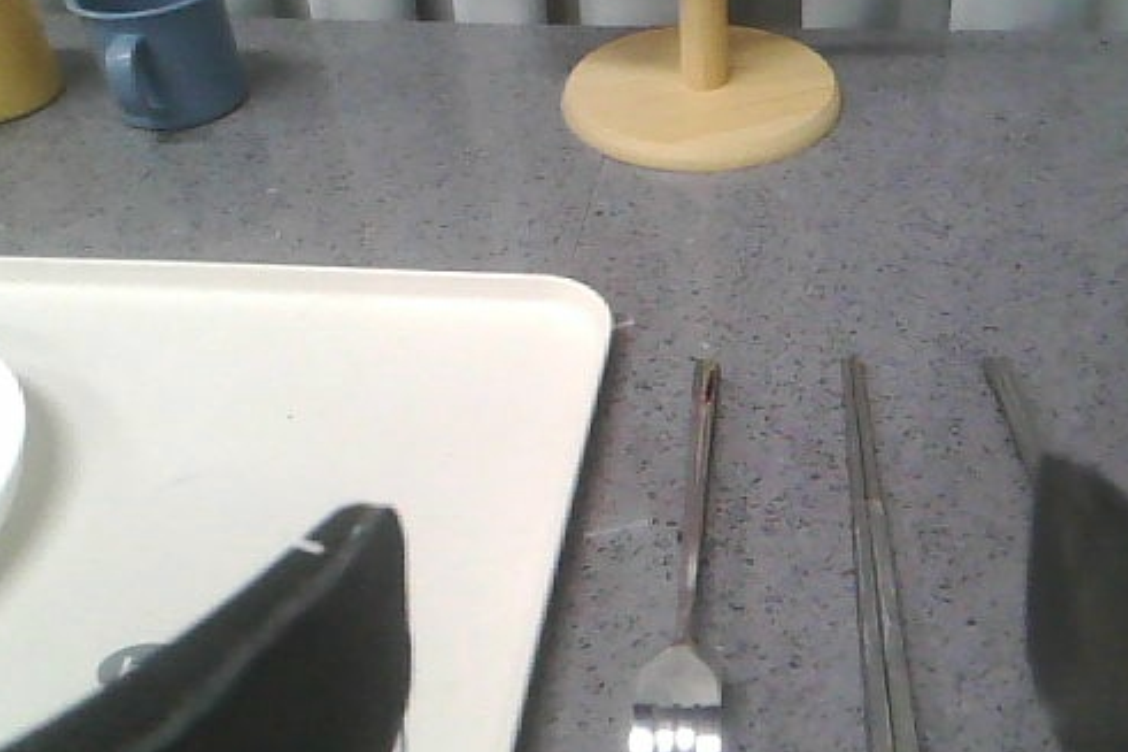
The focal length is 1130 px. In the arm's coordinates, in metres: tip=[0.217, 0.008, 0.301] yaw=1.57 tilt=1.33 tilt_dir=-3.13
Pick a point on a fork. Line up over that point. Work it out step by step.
Fork: at (676, 691)
Spot straight below the gripper: below the image
Gap right in the image: about -0.023 m
Gap up in the image: about 0.119 m
Image right, in the arm's axes = (cos(yaw), sin(yaw)) = (cos(1.57), sin(1.57)) = (0.001, 1.000)
Image up, in the arm's axes = (-sin(yaw), cos(yaw)) = (-1.000, 0.001)
Move = gap right * image right + gap up * image up = -0.023 * (0.001, 1.000) + 0.119 * (-1.000, 0.001) = (-0.119, -0.023) m
New position = tip + move = (0.217, 0.008) + (-0.119, -0.023) = (0.098, -0.015) m
Distance to move = sqrt((-0.119)^2 + (-0.023)^2) = 0.121 m
Already lined up (within 0.02 m)? 0.121 >= 0.02, so no
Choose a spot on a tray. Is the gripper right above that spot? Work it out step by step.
Tray: at (212, 403)
Spot straight below the gripper: below the image
Gap right in the image: about -0.197 m
Gap up in the image: about 0.239 m
Image right, in the arm's axes = (cos(yaw), sin(yaw)) = (cos(1.57), sin(1.57)) = (0.001, 1.000)
Image up, in the arm's axes = (-sin(yaw), cos(yaw)) = (-1.000, 0.001)
Move = gap right * image right + gap up * image up = -0.197 * (0.001, 1.000) + 0.239 * (-1.000, 0.001) = (-0.239, -0.197) m
New position = tip + move = (0.217, 0.008) + (-0.239, -0.197) = (-0.022, -0.189) m
Distance to move = sqrt((-0.239)^2 + (-0.197)^2) = 0.310 m
Lined up (within 0.02 m)? 0.310 >= 0.02, so no
